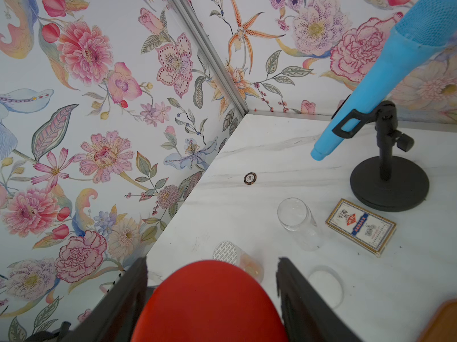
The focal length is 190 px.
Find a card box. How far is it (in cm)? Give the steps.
Pixel: (360, 227)
Opposite edges: (351, 240), (369, 211)
Size in pixels = √((369 - 351)² + (240 - 211)²) = 34 px
Physical size ≈ 5.9 cm
Distance from the camera = focal length × physical size / size in pixels = 190 × 5.9 / 34 = 33.0 cm
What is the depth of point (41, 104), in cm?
46.7
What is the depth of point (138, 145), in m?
0.627
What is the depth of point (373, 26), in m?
0.347
